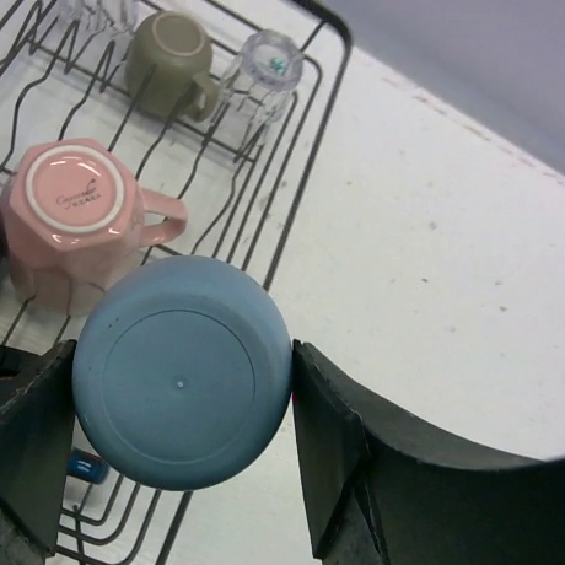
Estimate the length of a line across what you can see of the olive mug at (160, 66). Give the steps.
True span ≈ 6.6 cm
Opposite edges: (125, 66), (210, 66)
Apparent span = 210 − 125 = 85 px
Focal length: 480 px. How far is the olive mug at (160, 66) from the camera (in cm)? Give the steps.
Distance from the camera = focal length × true span / apparent span = 480 × 6.6 / 85 = 37.3 cm
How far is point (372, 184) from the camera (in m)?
0.466
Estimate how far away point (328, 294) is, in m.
0.418
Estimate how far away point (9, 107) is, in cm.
37.8
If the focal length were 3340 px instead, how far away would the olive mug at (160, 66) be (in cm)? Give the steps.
Distance from the camera = focal length × true span / apparent span = 3340 × 6.6 / 85 = 259.3 cm
